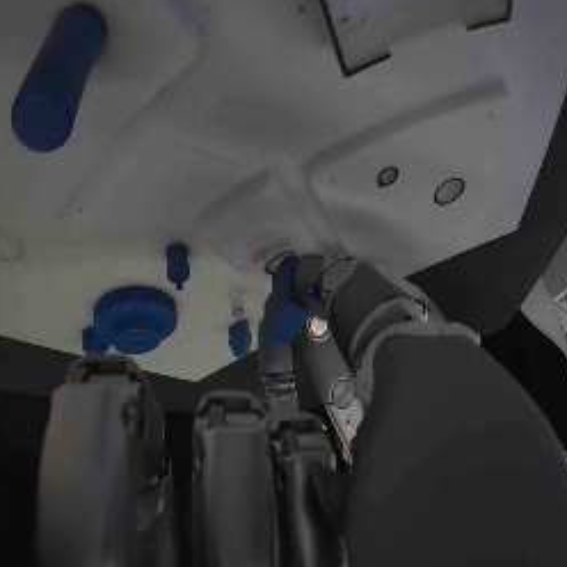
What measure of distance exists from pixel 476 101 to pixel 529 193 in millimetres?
122

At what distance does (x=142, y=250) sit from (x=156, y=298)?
0.038m

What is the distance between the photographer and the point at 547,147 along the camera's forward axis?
0.168 meters

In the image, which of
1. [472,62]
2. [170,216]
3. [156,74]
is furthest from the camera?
[170,216]

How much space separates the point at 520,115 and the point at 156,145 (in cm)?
19.2

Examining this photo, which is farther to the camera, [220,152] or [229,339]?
[229,339]

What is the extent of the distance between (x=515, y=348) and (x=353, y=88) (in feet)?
4.860

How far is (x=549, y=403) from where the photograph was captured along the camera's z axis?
96.5 centimetres

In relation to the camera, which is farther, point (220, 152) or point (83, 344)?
point (83, 344)

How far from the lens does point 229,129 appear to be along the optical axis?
139mm

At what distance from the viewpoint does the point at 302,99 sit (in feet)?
0.440

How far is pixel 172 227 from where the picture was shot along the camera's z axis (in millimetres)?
176

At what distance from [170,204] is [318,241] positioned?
0.097 metres

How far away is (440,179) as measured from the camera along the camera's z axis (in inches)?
6.84

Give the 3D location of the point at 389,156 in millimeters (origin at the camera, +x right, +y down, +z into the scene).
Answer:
(54, -57, 157)

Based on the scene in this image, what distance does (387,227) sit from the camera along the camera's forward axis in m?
0.210

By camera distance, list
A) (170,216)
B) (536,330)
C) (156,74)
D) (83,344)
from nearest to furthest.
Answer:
(156,74) < (170,216) < (83,344) < (536,330)

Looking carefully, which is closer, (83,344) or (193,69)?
(193,69)

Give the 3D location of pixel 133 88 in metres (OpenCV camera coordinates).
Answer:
(-0.053, -0.057, 0.100)

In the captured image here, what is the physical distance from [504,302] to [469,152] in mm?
380

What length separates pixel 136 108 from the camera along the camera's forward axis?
4.14 inches

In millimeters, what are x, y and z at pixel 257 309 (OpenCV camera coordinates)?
(-23, 18, 271)

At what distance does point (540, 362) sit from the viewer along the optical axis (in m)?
1.068
